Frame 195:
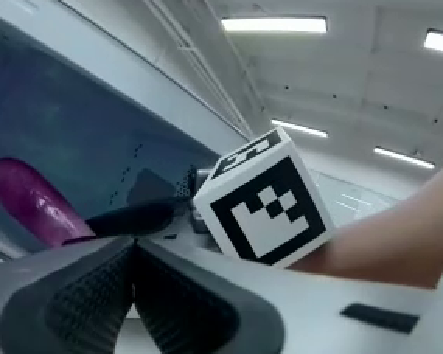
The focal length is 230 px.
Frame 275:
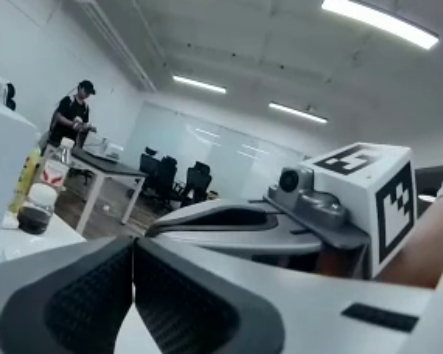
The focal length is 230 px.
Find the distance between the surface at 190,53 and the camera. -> From the lens, the surface at 190,53 is about 4.70 m away.
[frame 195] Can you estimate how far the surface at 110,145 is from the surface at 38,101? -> The straight-line distance between the surface at 38,101 and the surface at 110,145 is 0.15 m.
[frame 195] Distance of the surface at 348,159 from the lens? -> In camera coordinates, the surface at 348,159 has a depth of 5.38 m.
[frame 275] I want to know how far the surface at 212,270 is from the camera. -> The range from the camera to the surface at 212,270 is 0.08 m.
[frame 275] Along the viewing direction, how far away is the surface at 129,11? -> The surface at 129,11 appears at a camera distance of 3.20 m.
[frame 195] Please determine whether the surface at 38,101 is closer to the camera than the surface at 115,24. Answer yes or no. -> Yes.
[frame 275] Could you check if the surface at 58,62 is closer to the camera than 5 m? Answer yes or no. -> Yes.
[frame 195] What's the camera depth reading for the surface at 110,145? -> The distance from the camera to the surface at 110,145 is 0.39 m.
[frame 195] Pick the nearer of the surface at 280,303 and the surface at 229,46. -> Out of the surface at 280,303 and the surface at 229,46, closest to the camera is the surface at 280,303.
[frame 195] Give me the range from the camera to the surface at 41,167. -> The distance from the camera to the surface at 41,167 comes out to 0.33 m.
